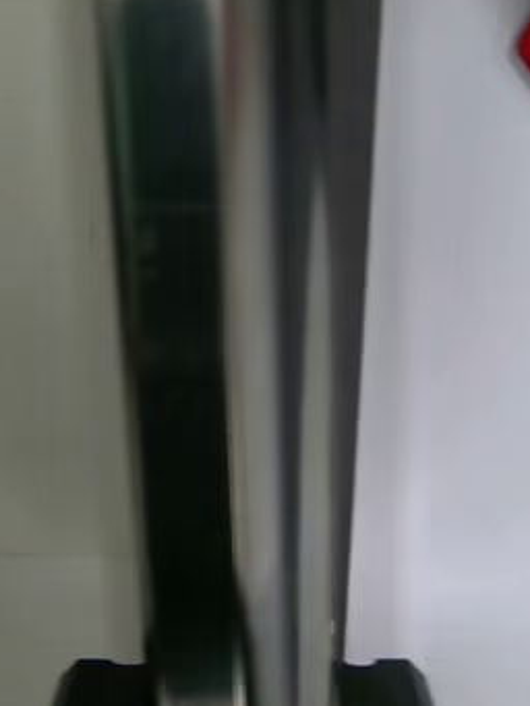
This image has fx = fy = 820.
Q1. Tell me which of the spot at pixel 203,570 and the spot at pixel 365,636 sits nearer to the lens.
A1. the spot at pixel 203,570

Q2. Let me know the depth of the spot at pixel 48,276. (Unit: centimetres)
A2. 10.7 centimetres

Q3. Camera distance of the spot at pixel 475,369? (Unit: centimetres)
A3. 11.1 centimetres

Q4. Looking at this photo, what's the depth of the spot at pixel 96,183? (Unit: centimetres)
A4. 10.3 centimetres

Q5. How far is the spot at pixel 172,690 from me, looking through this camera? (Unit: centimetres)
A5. 9.6 centimetres

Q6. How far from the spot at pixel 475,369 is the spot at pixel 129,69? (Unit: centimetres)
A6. 6.3 centimetres

